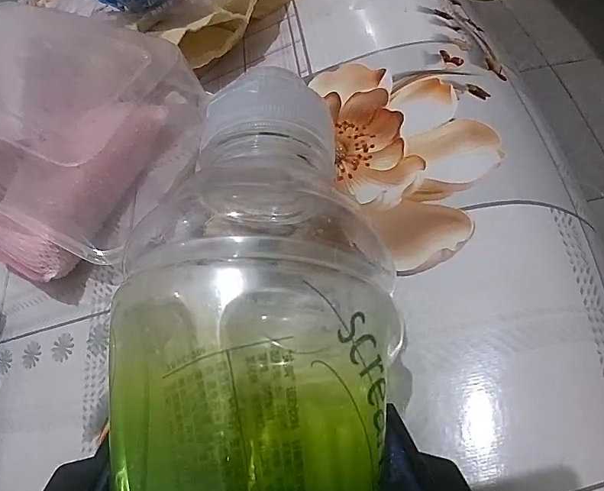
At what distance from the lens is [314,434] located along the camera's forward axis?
0.076 m

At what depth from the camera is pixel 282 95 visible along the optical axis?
0.408 feet

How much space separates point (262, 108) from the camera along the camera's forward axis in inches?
4.75

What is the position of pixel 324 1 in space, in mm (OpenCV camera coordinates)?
(16, -143, 248)

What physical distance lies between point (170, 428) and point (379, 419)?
41 mm

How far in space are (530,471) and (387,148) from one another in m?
0.124

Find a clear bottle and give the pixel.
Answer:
(250, 411)

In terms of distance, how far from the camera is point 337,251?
3.80 inches

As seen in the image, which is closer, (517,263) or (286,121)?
(286,121)

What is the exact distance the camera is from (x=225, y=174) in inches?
4.11

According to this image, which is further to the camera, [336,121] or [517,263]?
[336,121]

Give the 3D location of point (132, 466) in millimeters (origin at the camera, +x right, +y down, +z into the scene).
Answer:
(-29, 38, 72)

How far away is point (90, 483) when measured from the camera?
7.5 cm

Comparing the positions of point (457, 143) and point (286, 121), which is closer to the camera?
point (286, 121)

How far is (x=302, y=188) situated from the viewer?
0.104m

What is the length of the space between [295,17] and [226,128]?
164 mm

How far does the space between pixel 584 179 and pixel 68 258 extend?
2.319 feet

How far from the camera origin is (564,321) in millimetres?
129
